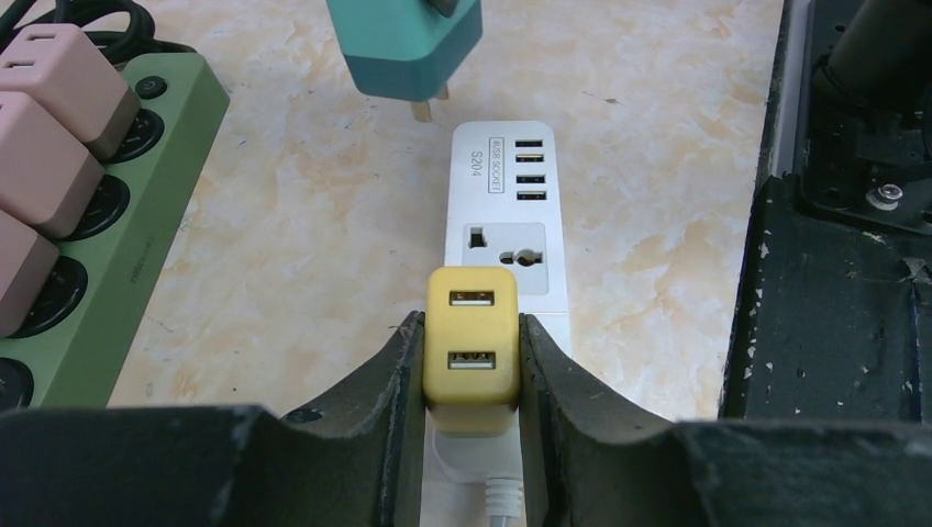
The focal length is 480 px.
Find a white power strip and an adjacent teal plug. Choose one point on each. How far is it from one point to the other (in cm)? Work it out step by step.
White power strip: at (502, 205), depth ≈ 20.4 cm
Adjacent teal plug: at (409, 38), depth ≈ 11.4 cm
Gap across the image ≈ 4.1 cm
Depth gap = 20.4 − 11.4 = 9.0 cm
Distance = √(gap across the image² + depth gap²) = √(4.1² + 9.0²) = 9.9 cm
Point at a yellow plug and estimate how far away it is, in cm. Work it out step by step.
Pixel: (470, 324)
Opposite edges: (471, 267), (471, 433)
Span in the image = 433 − 267 = 166 px
Actual span ≈ 4.7 cm
Distance from the camera = focal length × actual span / span in the image = 480 × 4.7 / 166 = 13.6 cm
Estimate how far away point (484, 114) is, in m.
0.28
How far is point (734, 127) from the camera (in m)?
0.27
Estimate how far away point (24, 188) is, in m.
0.18
